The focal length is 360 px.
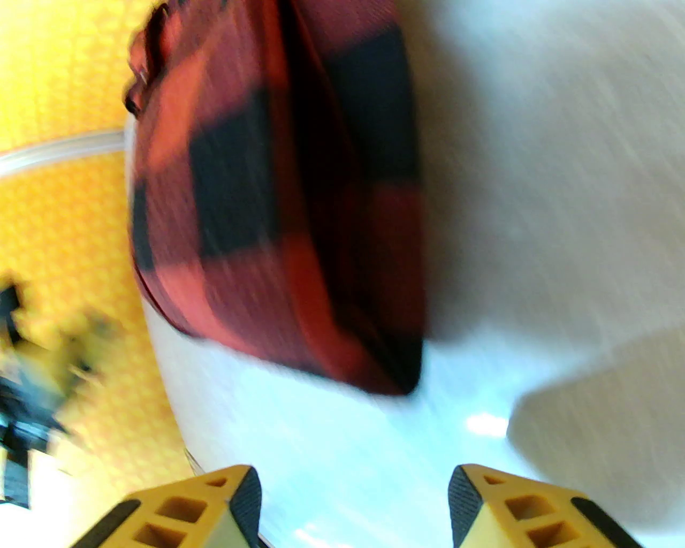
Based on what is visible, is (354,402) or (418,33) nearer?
(418,33)

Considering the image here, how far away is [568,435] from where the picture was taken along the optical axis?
0.235 ft

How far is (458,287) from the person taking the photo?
0.305 feet

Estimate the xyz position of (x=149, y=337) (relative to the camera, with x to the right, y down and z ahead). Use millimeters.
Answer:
(-399, 99, 660)

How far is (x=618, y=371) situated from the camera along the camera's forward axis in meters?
0.060

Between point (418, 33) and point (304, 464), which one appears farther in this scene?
point (304, 464)

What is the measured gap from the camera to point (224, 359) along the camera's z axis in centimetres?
25.4

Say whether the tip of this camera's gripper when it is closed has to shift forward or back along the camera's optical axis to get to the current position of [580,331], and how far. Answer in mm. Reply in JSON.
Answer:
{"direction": "back", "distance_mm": 23}

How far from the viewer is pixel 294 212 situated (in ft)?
0.248

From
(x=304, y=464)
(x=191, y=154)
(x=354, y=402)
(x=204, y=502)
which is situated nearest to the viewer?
(x=204, y=502)

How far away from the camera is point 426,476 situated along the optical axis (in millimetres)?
114

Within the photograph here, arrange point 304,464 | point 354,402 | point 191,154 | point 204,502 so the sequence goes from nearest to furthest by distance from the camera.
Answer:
point 204,502 < point 191,154 < point 354,402 < point 304,464

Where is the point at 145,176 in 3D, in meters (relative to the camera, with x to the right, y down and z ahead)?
(-0.081, -0.047, 0.126)

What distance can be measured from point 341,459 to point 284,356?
92mm

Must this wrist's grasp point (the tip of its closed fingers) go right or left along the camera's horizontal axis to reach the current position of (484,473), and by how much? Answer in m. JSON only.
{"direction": "right", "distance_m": 0.034}

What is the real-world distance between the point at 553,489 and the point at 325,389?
10.7cm

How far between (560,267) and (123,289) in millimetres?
759

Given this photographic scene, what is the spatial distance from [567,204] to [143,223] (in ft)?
0.485

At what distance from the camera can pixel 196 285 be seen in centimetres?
10.6

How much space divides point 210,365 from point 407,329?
24.2 centimetres

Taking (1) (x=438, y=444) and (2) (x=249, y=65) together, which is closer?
(2) (x=249, y=65)

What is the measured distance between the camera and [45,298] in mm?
528

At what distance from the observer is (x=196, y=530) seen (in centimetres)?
5.4

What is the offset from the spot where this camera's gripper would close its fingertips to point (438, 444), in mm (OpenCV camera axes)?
(30, 2, 18)

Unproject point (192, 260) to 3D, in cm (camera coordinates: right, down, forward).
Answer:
(-4.6, -0.9, 10.3)

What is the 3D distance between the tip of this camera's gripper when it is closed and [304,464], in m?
0.114

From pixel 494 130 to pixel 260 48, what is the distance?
0.195 feet
